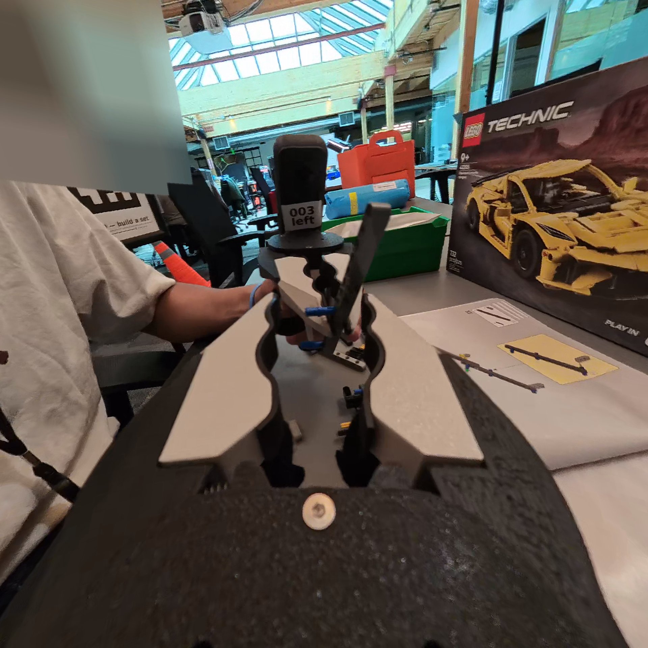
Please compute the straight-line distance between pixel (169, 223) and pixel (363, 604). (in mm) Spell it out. Three thousand five hundred ninety-six millimetres.
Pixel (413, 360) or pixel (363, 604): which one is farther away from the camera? Pixel (413, 360).
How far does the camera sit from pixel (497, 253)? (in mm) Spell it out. Four hundred twenty-eight millimetres.
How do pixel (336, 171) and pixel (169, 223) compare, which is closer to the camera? Pixel (169, 223).
